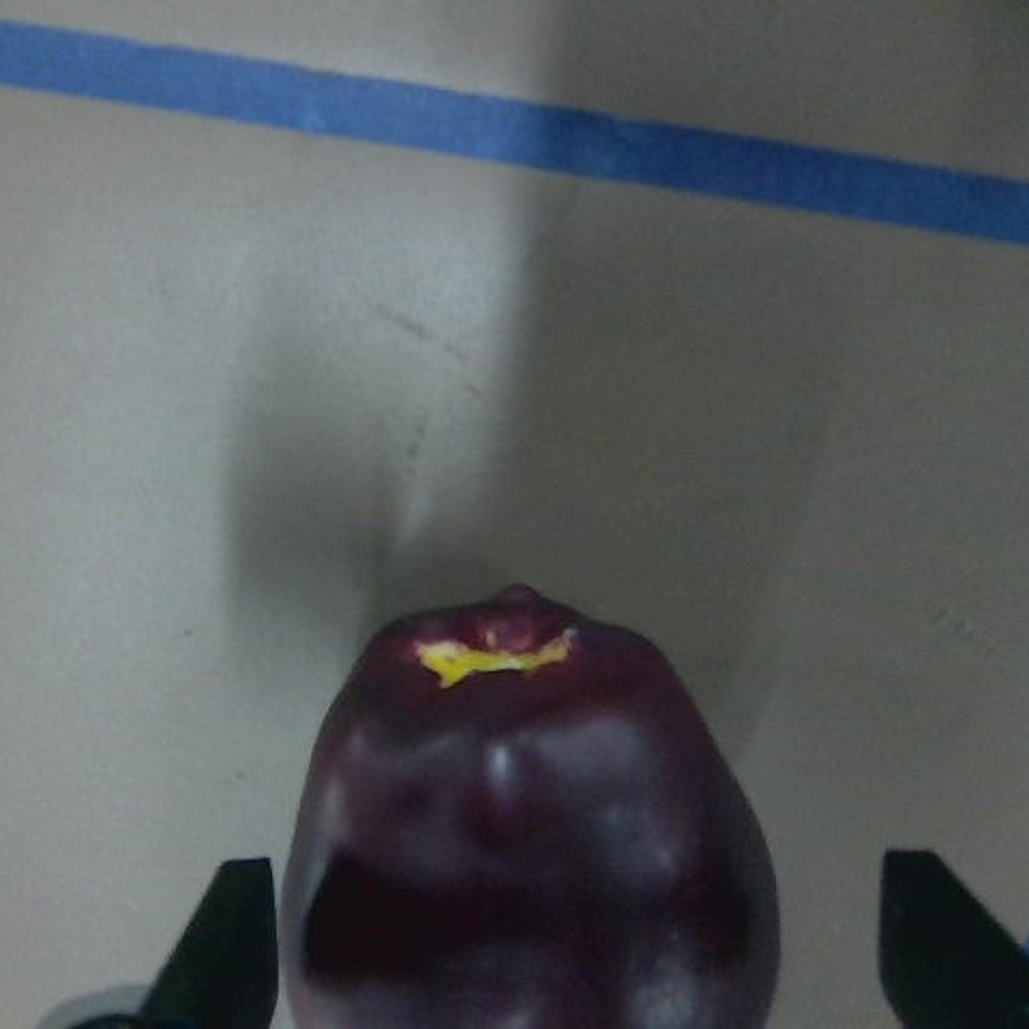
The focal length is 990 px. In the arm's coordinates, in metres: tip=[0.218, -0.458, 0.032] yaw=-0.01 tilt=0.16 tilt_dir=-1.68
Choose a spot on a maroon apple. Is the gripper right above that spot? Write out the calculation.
Maroon apple: at (528, 852)
Where the gripper would land: (571, 874)
Gap right in the image ≈ -0.007 m
Gap up in the image ≈ 0.013 m
Image right, in the arm's axes = (cos(yaw), sin(yaw)) = (cos(-0.01), sin(-0.01)) = (1.000, -0.010)
Image up, in the arm's axes = (-sin(yaw), cos(yaw)) = (0.010, 1.000)
Move = gap right × image right + gap up × image up = -0.007 × (1.000, -0.010) + 0.013 × (0.010, 1.000) = (-0.007, 0.013) m
New position = tip + move = (0.218, -0.458) + (-0.007, 0.013) = (0.211, -0.445) m
Distance to move = √((-0.007)² + 0.013²) = 0.015 m
Lined up (within 0.02 m)? 0.015 < 0.02, so yes
